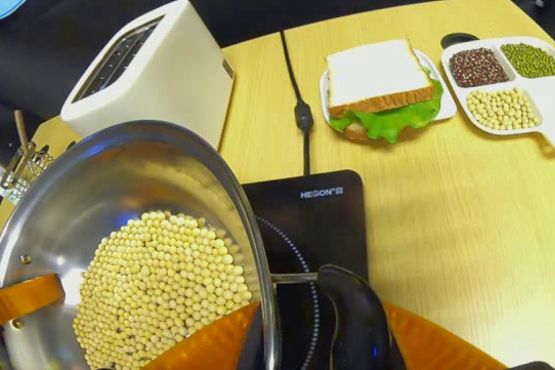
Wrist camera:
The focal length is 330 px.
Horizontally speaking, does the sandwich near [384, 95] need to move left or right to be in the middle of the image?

left

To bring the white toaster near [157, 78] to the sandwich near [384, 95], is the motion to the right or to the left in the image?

right

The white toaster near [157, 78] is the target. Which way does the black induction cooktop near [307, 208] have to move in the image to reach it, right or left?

left

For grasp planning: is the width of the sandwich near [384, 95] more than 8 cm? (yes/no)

yes

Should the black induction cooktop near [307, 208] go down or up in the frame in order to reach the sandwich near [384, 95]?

up

